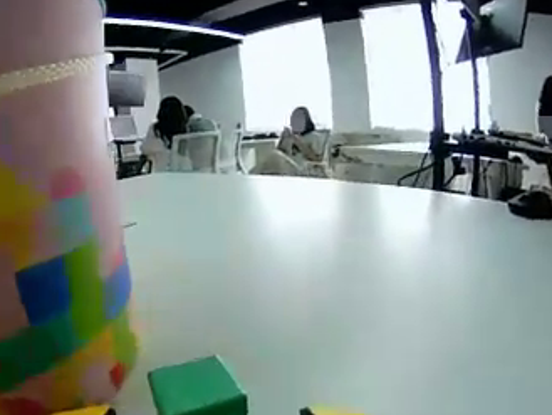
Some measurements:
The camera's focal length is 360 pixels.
### Which of these two is further from the camera: the spot at pixel [353, 31], the spot at pixel [452, 360]?
My answer is the spot at pixel [353, 31].

### From where the camera sits, does the spot at pixel [400, 57] lie nearer than the spot at pixel [31, 130]? Write 1 for yes and 0 for no.
0

### Can you tell how far the spot at pixel [62, 54] is from the camera, in metres?
Roughly 0.106m from the viewpoint.

### Which is the far one, the spot at pixel [339, 331] or the spot at pixel [109, 372]?
The spot at pixel [339, 331] is the farther one.

### Give the 3D distance separating the spot at pixel [452, 360] and the spot at pixel [339, 331]. Use metres.
It's about 0.069m.

